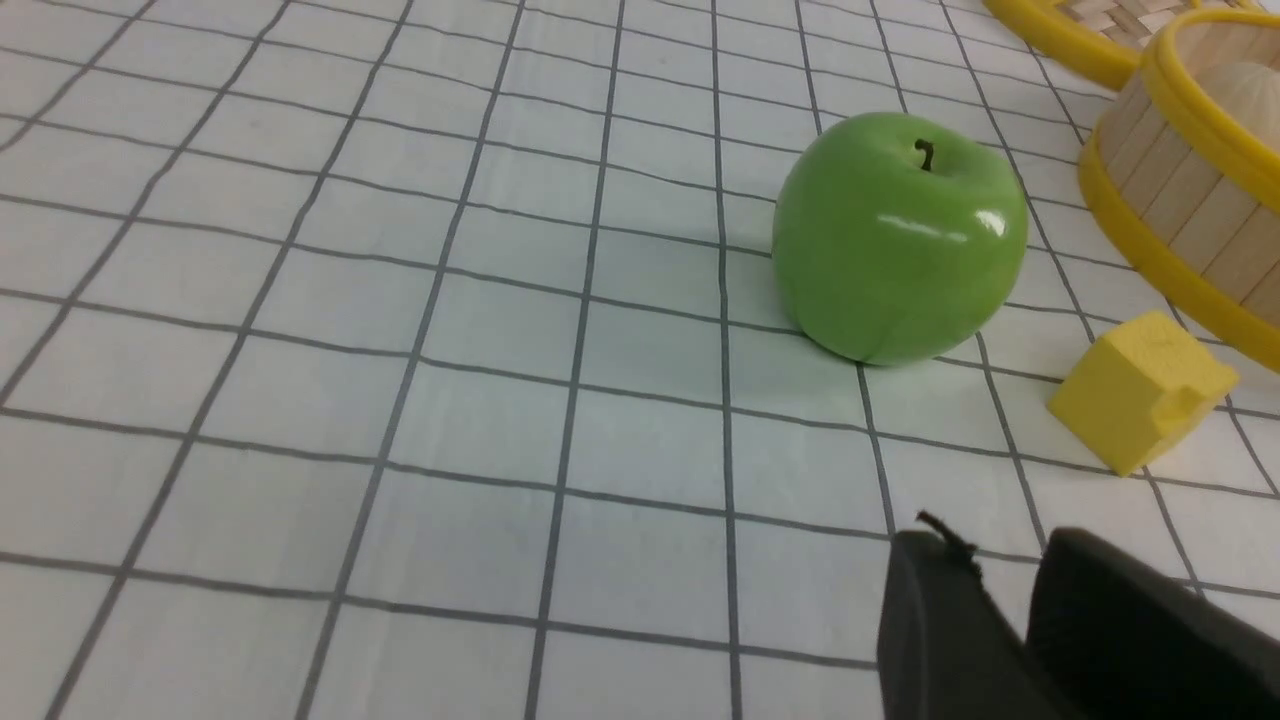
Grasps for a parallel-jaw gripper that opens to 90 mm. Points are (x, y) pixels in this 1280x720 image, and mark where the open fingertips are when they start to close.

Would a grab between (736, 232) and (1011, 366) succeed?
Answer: No

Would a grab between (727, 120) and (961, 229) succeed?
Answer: No

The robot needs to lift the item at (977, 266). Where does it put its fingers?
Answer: [[767, 185], [1025, 301]]

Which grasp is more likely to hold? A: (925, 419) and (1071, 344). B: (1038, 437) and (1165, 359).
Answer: B

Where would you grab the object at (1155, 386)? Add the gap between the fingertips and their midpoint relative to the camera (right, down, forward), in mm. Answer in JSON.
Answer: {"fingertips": [[1048, 359], [1207, 464]], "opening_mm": 59, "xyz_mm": [164, 13, 310]}

